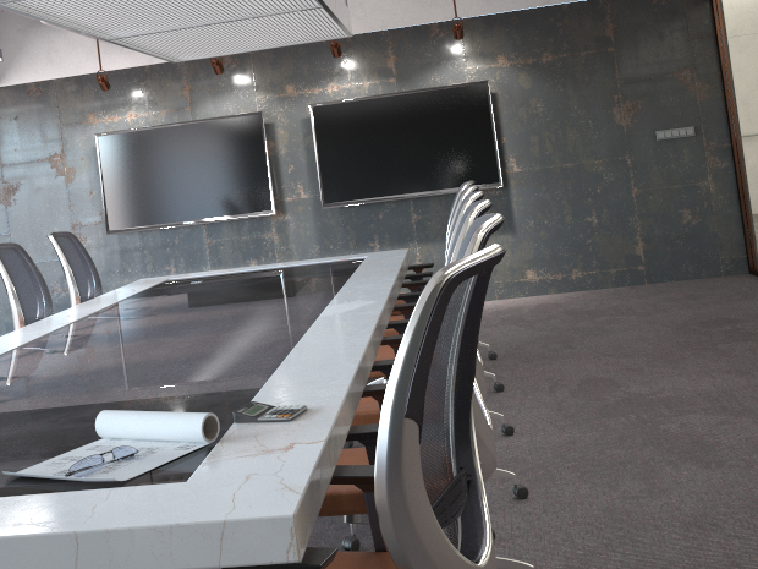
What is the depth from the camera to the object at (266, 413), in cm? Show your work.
Edges: (234, 412), (305, 411)
True span parallel to the image plane ≈ 18.2 cm
Span in the image = √((305 - 234)² + (412 - 411)²) = 71 px
Focal length ≈ 1080 px
Distance from the camera = focal length × true span / span in the image = 1080 × 18.2 / 71 = 276.8 cm
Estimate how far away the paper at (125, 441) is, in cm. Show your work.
Edges: (5, 474), (219, 423)
True span parallel to the image plane ≈ 51.6 cm
Span in the image = √((219 - 5)² + (474 - 423)²) = 220 px
Distance from the camera = focal length × true span / span in the image = 1080 × 51.6 / 220 = 253.3 cm
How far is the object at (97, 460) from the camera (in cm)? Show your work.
Edges: (65, 474), (136, 450)
True span parallel to the image plane ≈ 17.2 cm
Span in the image = √((136 - 65)² + (474 - 450)²) = 75 px
Distance from the camera = focal length × true span / span in the image = 1080 × 17.2 / 75 = 247.7 cm
